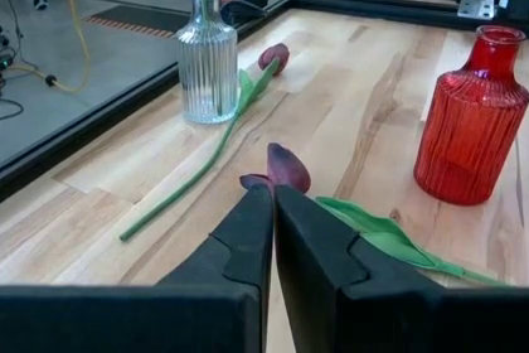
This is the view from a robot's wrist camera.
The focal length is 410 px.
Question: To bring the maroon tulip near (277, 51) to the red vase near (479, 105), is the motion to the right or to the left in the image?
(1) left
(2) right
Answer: 2

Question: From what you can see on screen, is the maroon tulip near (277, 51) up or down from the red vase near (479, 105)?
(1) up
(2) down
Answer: 1

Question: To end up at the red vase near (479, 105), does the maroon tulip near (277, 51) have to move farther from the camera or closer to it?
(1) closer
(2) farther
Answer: 1

